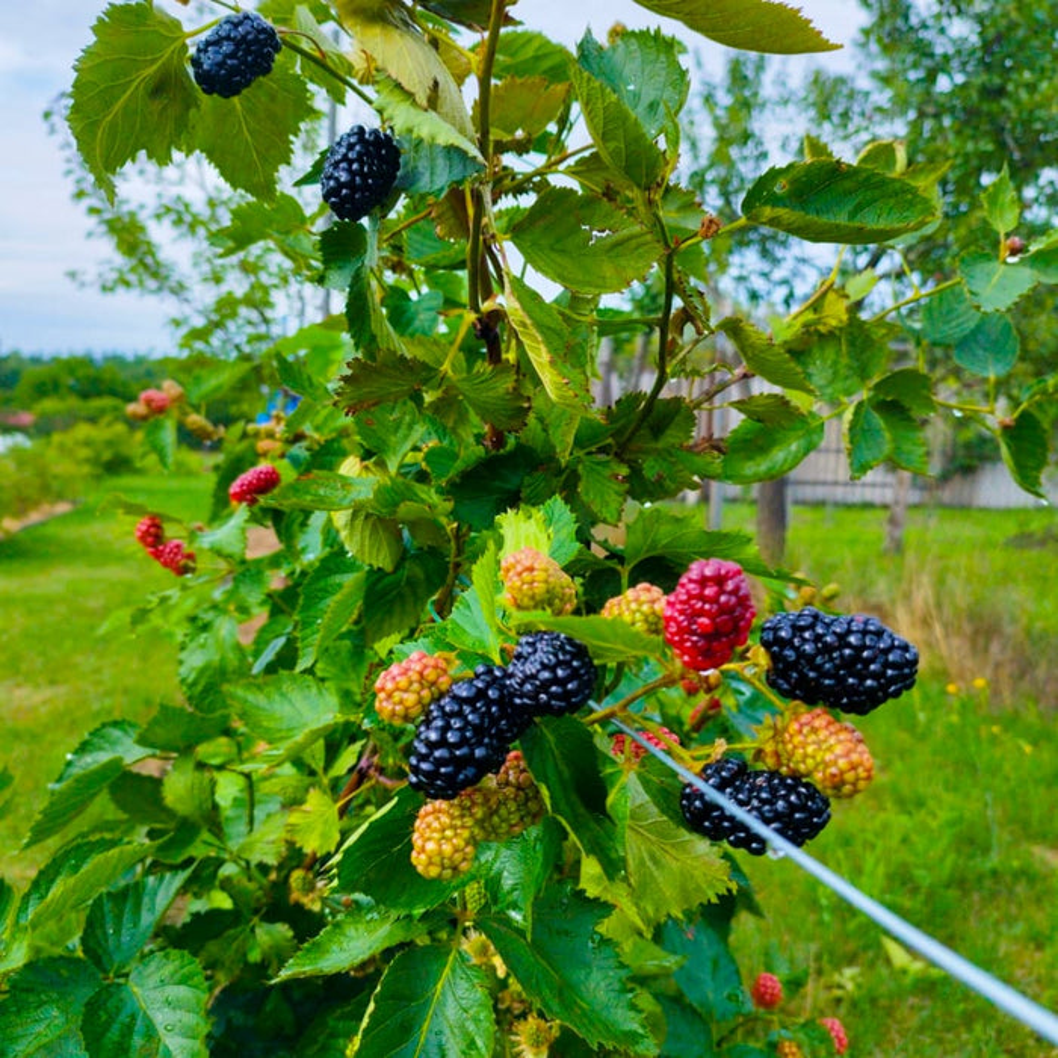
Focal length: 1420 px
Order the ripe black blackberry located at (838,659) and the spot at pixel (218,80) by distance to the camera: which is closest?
ripe black blackberry located at (838,659)

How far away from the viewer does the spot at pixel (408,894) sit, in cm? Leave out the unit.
34.3

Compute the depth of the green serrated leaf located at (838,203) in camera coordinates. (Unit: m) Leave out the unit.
0.321

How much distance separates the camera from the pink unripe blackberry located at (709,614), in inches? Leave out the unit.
11.2

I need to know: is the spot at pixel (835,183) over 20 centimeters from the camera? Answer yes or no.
Yes

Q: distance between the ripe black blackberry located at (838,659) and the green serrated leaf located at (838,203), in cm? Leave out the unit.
10.4

